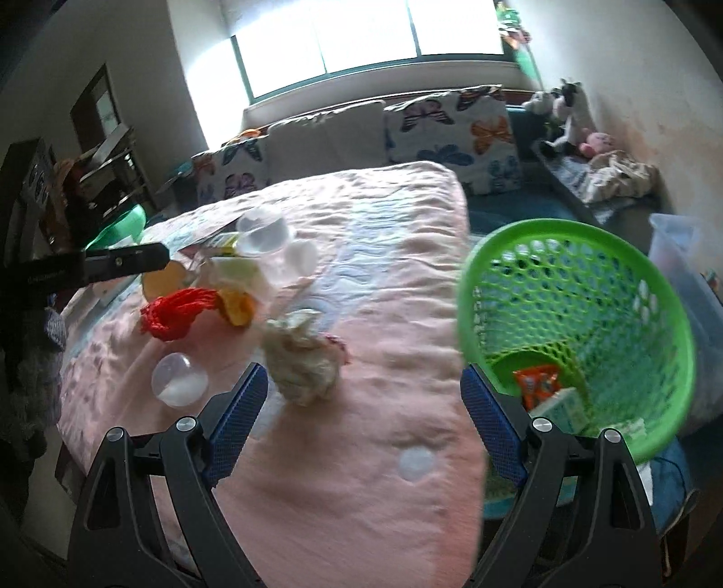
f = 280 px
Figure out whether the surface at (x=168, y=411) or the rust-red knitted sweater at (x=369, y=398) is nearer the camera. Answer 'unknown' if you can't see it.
unknown
At which pixel can you see the pink quilt, and how far away, in centimetres? Answer 'unknown' if you can't see it.
(x=361, y=253), 32.2 centimetres
